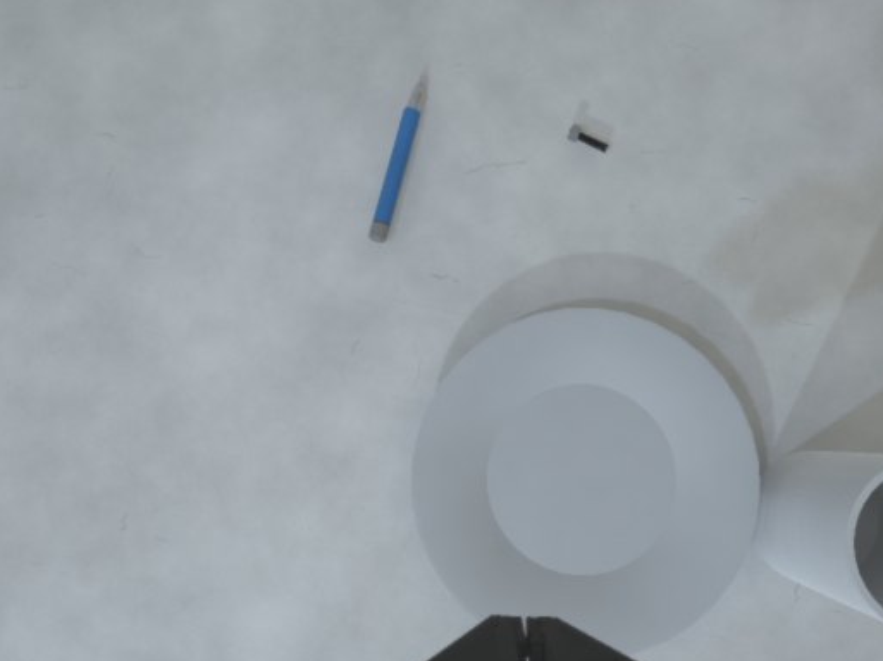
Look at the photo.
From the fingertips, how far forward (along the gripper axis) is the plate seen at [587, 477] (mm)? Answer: Still 197 mm.
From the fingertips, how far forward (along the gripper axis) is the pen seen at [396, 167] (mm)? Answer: Still 198 mm.
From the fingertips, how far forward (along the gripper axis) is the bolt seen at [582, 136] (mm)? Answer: Still 202 mm.
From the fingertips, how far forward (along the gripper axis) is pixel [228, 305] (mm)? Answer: Still 203 mm.
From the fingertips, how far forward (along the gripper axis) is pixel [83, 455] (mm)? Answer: Still 199 mm.
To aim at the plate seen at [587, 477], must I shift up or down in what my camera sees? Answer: The answer is up.
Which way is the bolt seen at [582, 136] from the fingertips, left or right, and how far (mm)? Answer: It's 43 mm right.
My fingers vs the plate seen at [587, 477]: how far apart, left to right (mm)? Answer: That's 44 mm right.
